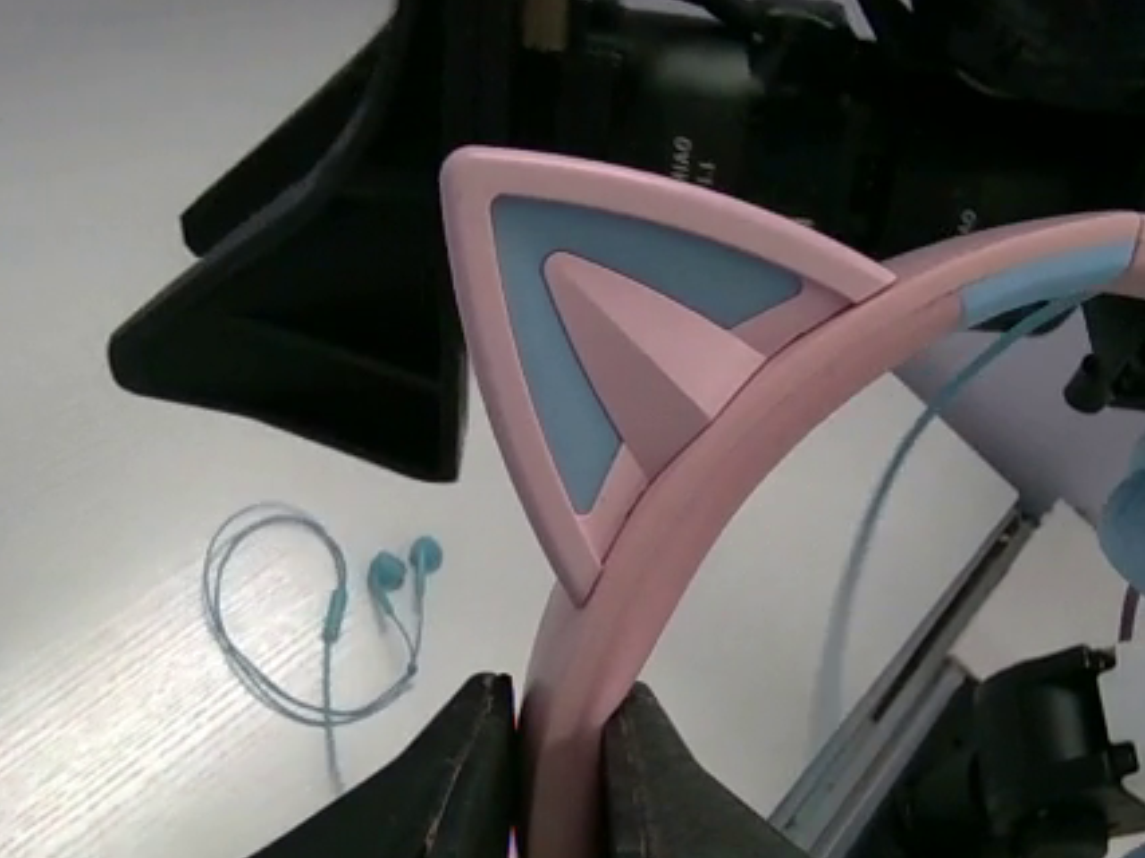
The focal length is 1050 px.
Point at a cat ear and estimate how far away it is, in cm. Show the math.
Position in the image: (626, 298)
Opposite edges: (448, 160), (714, 417)
Apparent size = sqrt((714 - 448)**2 + (417 - 160)**2) = 370 px
True size ~ 4.1 cm
Depth = focal length * true size / apparent size = 1050 * 4.1 / 370 = 11.6 cm
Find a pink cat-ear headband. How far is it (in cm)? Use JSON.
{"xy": [666, 333], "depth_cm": 12.1}
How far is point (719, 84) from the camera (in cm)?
19.3
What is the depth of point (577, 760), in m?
0.127
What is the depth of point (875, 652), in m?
0.617
